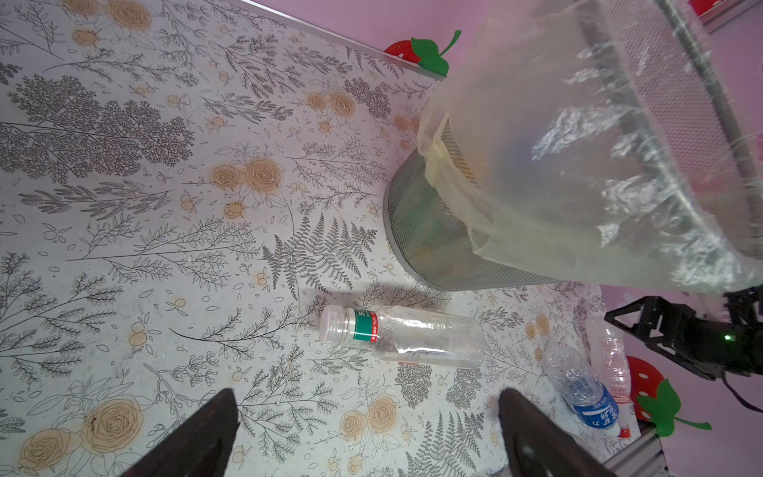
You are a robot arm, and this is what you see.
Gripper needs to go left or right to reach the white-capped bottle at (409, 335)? Right
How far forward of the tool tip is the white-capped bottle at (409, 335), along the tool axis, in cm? 16.0 cm
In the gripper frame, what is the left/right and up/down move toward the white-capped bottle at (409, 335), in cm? Right by 4.1 cm, down by 12.6 cm
